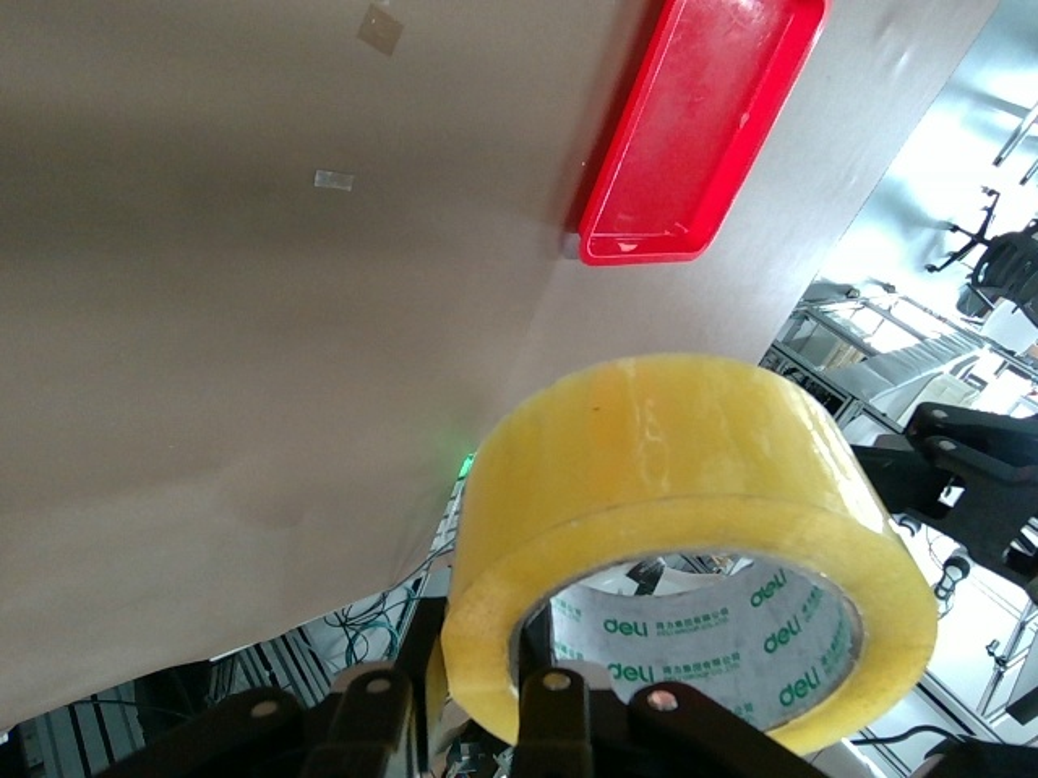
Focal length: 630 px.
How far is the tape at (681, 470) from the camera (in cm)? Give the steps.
True size ≈ 8.9 cm
Edge pixels: (457, 543), (911, 559)
Size in pixels = √((911 - 457)² + (559 - 543)²) = 454 px
Distance from the camera = focal length × true size / size in pixels = 630 × 8.9 / 454 = 12.4 cm
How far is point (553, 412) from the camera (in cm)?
13.8
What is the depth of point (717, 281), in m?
1.050
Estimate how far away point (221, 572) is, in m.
0.710
